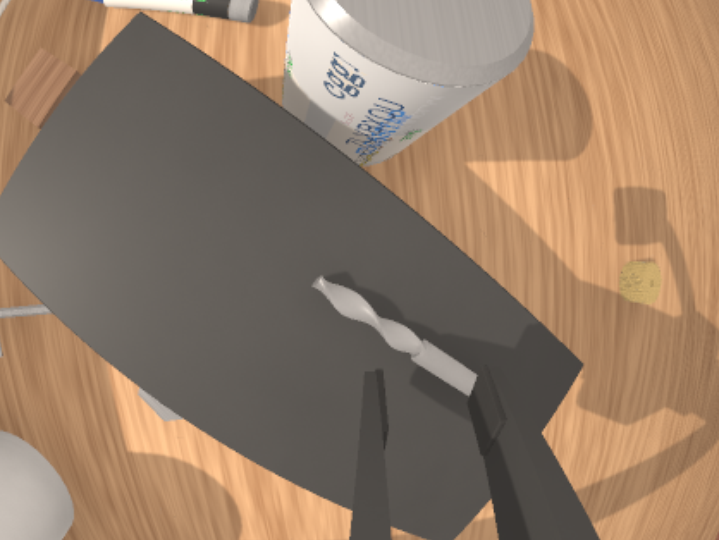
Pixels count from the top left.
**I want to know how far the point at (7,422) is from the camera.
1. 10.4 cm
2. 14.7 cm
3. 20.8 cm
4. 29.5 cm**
2

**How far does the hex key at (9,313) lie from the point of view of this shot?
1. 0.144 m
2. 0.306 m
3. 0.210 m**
1

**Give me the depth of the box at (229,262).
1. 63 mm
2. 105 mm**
2

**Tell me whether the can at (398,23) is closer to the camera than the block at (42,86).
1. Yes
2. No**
1

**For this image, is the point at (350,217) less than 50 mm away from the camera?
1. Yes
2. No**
2

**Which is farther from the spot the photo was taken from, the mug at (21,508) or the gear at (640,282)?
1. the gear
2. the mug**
1

